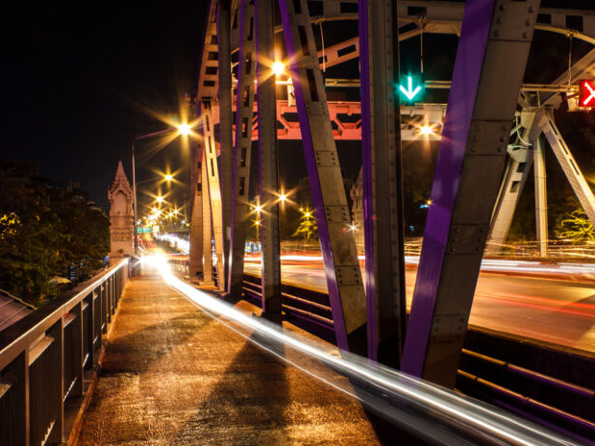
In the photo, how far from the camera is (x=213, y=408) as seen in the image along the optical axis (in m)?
5.11

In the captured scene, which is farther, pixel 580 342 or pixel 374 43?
pixel 580 342

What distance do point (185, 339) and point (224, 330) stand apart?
3.58 feet

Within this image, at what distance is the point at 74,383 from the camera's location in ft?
16.3

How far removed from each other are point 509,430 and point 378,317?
2.00 metres

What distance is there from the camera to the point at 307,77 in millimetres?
7292

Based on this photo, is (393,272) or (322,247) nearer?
(393,272)

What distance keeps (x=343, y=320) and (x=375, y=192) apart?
199 cm

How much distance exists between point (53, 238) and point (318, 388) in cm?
2492

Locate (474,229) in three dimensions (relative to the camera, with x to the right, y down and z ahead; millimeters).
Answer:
(1452, 51, 3936)

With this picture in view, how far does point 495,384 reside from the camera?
183 inches

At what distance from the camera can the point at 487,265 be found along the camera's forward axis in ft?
86.9

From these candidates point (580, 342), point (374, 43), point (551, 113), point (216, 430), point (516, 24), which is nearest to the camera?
point (516, 24)

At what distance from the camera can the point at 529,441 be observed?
3.76 meters

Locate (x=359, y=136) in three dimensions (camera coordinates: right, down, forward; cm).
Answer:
(415, -579, 3243)

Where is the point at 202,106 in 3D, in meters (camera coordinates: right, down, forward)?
(-4.34, -5.34, 22.15)

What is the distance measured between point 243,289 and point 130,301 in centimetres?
397

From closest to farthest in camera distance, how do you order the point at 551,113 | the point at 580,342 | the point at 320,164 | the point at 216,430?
1. the point at 216,430
2. the point at 320,164
3. the point at 580,342
4. the point at 551,113

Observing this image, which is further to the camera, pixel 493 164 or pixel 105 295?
pixel 105 295

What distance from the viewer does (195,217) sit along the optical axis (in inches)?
1010

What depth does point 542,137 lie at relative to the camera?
27.8 m

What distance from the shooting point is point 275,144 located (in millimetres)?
10941

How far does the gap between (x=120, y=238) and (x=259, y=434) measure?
3209 cm
